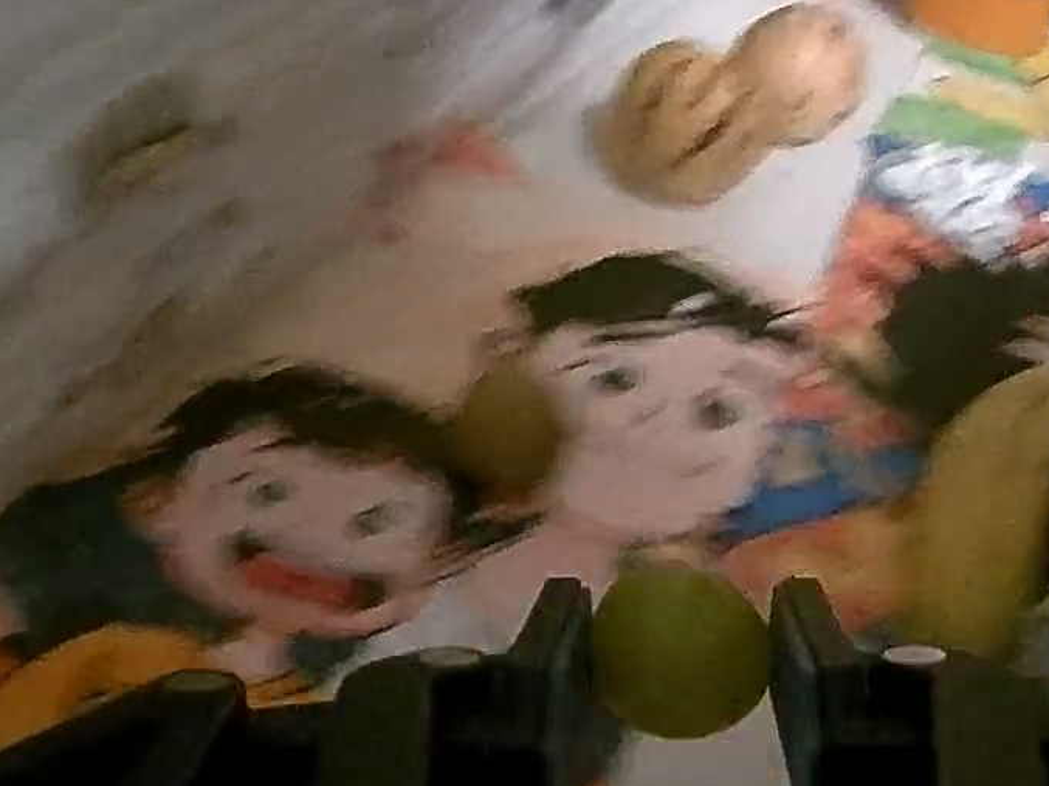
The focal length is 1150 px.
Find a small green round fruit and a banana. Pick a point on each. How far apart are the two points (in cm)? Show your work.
Small green round fruit: pixel (680, 650), depth ≈ 13.9 cm
Banana: pixel (1034, 447), depth ≈ 25.8 cm
Offset in the image plane ≈ 8.4 cm
Depth offset = 25.8 − 13.9 = 11.9 cm
Straight-line distance = √(offset in the image plane² + depth offset²) = √(8.4² + 11.9²) = 14.6 cm
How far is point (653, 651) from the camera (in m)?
0.14
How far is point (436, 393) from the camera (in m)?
0.28
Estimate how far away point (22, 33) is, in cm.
14.5
